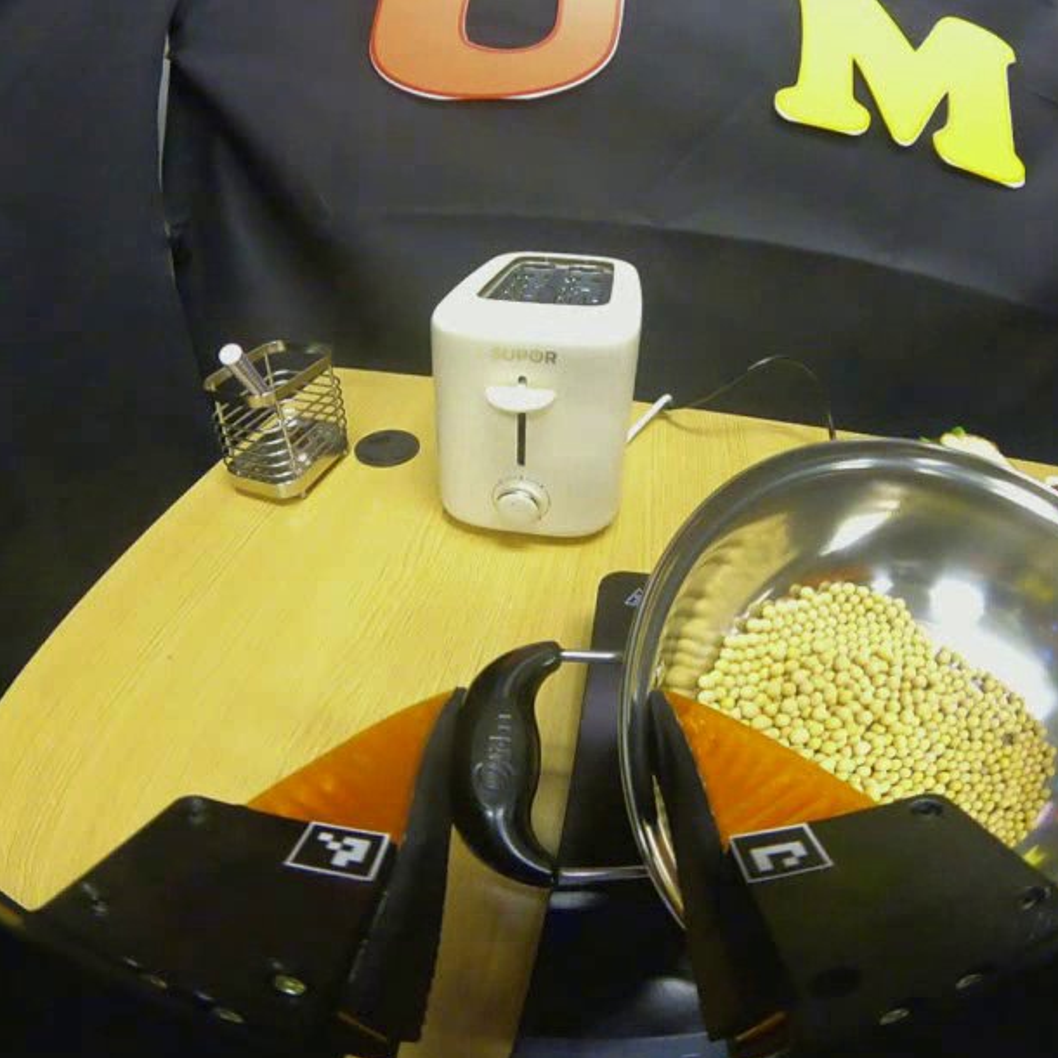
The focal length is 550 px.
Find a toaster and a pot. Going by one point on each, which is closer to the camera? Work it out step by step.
Toaster: at (538, 323), depth ≈ 26.5 cm
Pot: at (907, 519), depth ≈ 24.0 cm
Depths: 24.0 < 26.5
Closer to the camera: pot
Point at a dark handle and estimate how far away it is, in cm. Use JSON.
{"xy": [500, 744], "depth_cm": 11.5}
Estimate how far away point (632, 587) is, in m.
0.256
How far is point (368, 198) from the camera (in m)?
0.472
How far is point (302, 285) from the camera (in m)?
0.524
